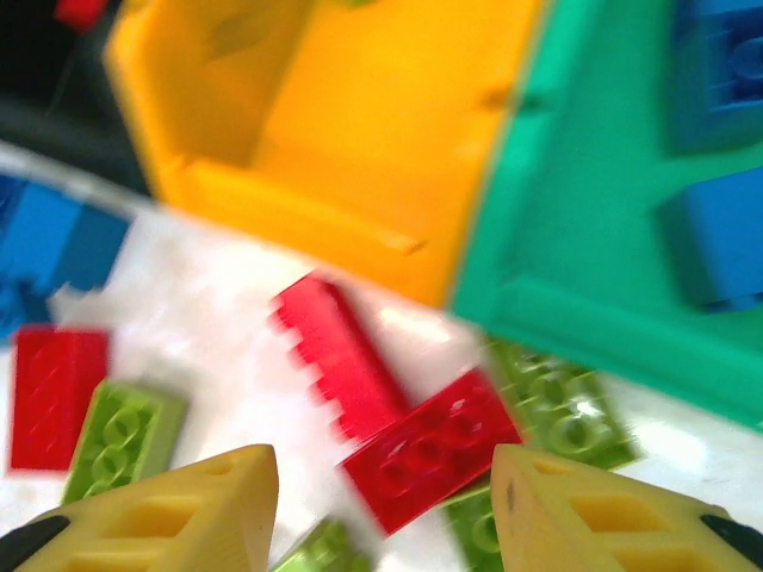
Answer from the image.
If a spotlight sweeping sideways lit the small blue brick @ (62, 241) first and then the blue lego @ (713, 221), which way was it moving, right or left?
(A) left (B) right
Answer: B
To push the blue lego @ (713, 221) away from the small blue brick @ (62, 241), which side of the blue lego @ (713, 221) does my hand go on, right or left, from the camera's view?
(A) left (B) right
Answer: A
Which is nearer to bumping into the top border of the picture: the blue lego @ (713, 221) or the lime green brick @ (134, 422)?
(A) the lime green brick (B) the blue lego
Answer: B
